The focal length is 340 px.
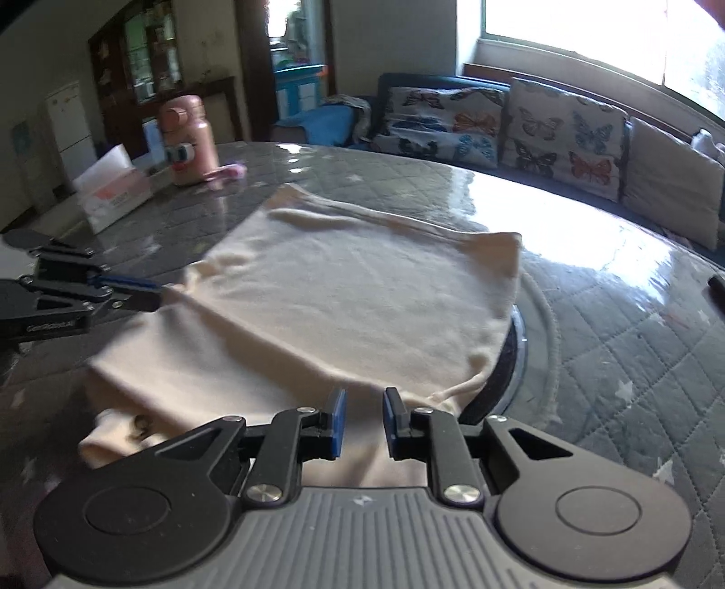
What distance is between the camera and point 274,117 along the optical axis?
7.925 feet

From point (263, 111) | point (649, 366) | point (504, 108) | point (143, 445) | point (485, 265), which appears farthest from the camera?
point (263, 111)

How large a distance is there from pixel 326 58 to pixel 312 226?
2067 millimetres

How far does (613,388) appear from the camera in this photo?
191 mm

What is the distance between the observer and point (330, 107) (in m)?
1.435

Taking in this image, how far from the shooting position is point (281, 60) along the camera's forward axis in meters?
2.831

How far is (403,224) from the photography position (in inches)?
13.27

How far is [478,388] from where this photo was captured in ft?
0.639

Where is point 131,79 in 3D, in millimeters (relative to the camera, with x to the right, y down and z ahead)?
(-2953, -3000, 2715)

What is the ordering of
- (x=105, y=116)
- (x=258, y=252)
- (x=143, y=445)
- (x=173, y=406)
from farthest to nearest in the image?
1. (x=105, y=116)
2. (x=258, y=252)
3. (x=173, y=406)
4. (x=143, y=445)

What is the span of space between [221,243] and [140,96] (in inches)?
183.51

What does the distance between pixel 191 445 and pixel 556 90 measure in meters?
1.765

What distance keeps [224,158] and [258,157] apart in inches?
3.17

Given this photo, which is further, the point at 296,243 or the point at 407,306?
the point at 296,243

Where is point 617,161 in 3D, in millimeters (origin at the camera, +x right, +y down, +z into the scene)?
(1188, -715, 1109)

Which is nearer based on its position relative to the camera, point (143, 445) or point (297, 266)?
point (143, 445)

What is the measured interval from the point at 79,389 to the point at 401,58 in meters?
2.064

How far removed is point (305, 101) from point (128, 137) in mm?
2370

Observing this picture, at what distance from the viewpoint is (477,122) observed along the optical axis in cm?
136.0

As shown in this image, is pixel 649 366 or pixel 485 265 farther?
pixel 485 265

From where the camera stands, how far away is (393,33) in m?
1.422

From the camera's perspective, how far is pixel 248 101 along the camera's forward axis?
7.077 ft

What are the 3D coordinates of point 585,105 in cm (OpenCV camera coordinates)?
(101.7, -95.5, 106.4)
